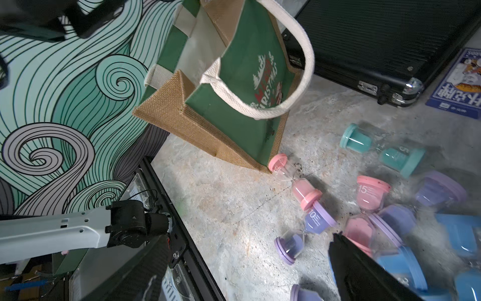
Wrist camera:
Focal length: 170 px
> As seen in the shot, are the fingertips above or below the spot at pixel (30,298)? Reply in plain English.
In the shot, the fingertips are above the spot at pixel (30,298).
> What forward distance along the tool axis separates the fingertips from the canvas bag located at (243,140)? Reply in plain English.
Moving straight along its axis, the tool tip reaches the level of the canvas bag located at (243,140) after 21.0 cm.
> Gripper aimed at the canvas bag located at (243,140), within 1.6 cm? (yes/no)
No
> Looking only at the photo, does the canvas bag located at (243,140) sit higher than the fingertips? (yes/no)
Yes.
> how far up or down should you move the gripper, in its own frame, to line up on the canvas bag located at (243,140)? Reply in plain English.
The up/down move of the end effector in its own frame that lines it up with the canvas bag located at (243,140) is 3.3 cm down.
